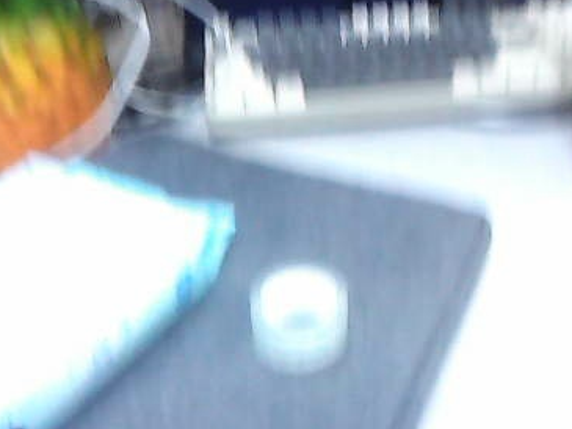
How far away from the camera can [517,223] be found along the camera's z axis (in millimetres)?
449

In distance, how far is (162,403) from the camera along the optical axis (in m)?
0.31

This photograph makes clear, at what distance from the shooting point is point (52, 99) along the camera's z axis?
0.48 metres

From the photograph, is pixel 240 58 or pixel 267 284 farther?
pixel 240 58

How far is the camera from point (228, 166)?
476 millimetres

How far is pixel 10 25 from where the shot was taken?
0.46m

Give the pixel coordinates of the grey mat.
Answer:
[268,403]

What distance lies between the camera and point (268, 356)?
33.4 centimetres

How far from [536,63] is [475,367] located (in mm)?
316

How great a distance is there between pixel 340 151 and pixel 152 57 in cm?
17.1

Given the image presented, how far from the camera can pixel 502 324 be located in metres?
0.38

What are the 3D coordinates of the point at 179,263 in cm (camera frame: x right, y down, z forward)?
(-5.0, 2.3, 34.9)

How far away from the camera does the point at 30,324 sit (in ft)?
0.99

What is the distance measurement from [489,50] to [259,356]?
0.36 meters

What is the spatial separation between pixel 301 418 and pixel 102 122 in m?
0.29

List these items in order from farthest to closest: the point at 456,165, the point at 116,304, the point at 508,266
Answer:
the point at 456,165, the point at 508,266, the point at 116,304

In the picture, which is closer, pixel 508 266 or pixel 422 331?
pixel 422 331

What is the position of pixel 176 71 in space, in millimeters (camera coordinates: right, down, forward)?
(-89, -118, 590)
